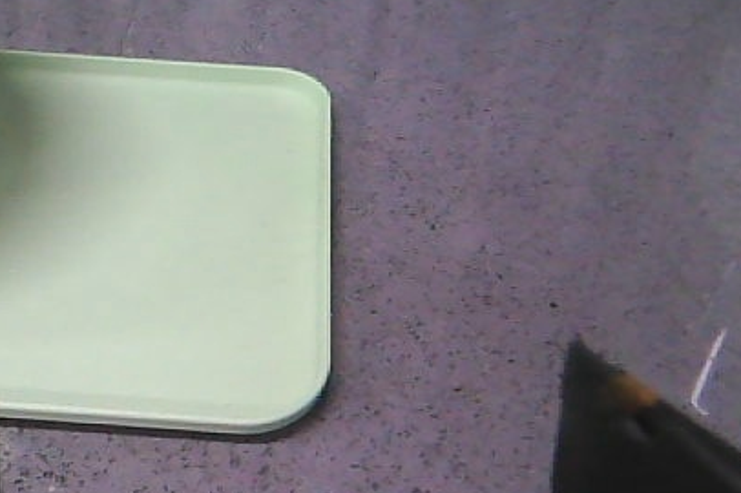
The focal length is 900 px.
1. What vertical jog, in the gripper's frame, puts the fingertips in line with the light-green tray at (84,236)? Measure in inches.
down 4.0
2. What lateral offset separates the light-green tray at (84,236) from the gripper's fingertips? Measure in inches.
left 3.4
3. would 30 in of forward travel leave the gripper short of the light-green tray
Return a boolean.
false
